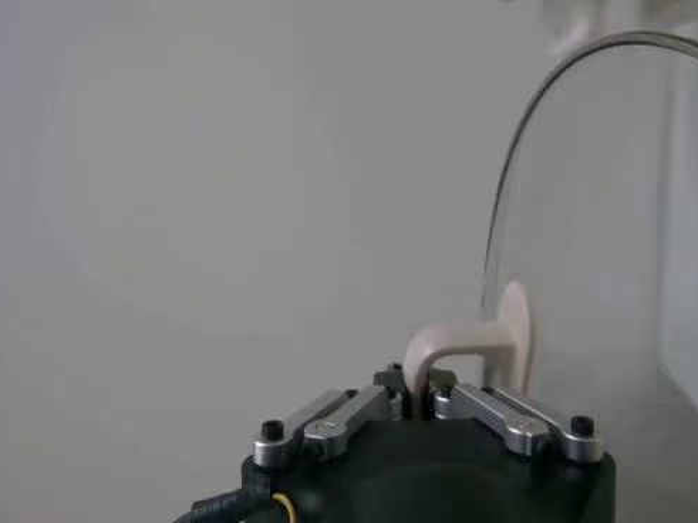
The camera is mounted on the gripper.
Question: 400 mm — is the point at <142, 149> closer than that to the camera?
Answer: No.

Question: Estimate how far from the lens the point at <90, 212> is. (in millimeters) Leave out the unit.
Answer: 707

Question: From the point at <90, 212>, how far is the point at <168, 226>, in millimeters? Leave out the unit.
Answer: 118

